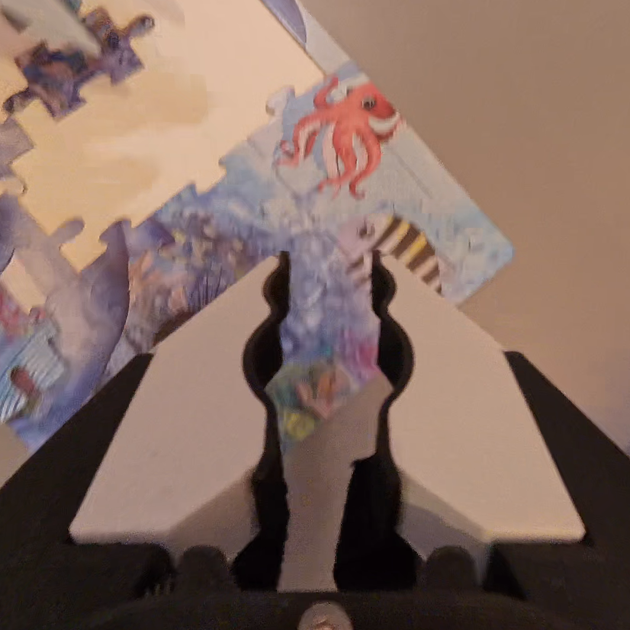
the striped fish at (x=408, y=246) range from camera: 21.0 cm
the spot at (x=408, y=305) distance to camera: 10.7 cm
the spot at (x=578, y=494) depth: 6.7 cm
